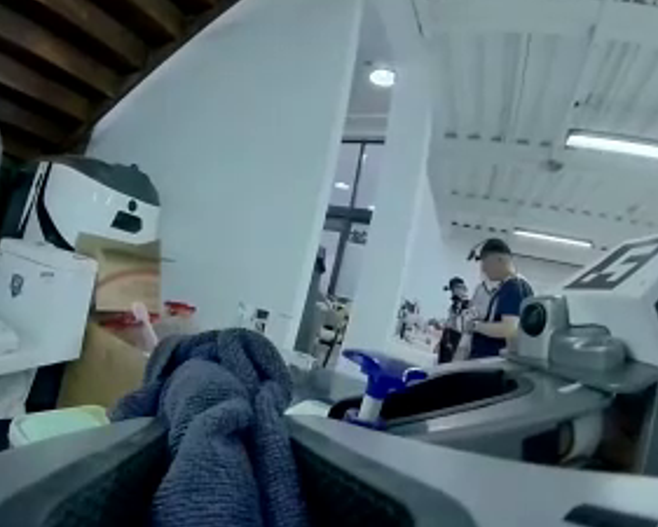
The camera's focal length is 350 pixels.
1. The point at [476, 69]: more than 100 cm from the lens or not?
yes
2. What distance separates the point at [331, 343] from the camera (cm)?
249.1 cm
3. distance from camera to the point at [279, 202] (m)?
1.404 m
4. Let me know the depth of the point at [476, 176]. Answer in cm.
419.4 cm
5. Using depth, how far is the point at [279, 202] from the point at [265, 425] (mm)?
1359 mm
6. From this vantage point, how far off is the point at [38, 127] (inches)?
63.5 in
